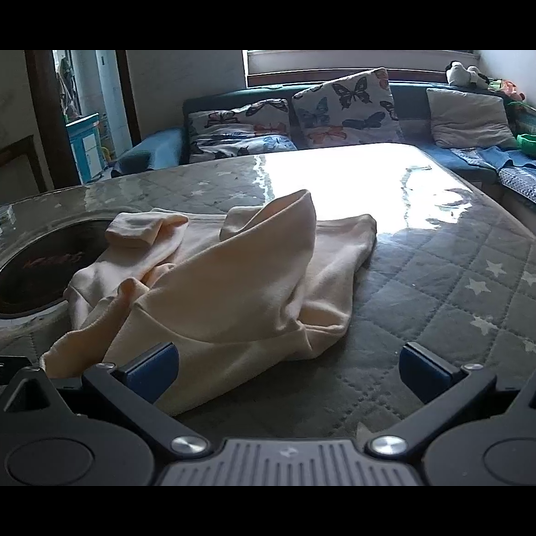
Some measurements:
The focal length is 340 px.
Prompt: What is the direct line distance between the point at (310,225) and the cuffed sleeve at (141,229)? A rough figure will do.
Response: 7 inches

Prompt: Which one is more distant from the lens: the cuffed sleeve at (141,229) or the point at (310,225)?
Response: The cuffed sleeve at (141,229)

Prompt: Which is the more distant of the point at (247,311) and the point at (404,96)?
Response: The point at (404,96)

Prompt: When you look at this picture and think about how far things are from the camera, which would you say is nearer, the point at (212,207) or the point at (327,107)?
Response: The point at (212,207)

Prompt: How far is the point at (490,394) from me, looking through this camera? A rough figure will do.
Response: 3 inches

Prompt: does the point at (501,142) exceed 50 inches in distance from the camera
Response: Yes

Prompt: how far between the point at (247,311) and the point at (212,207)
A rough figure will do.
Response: 10 inches

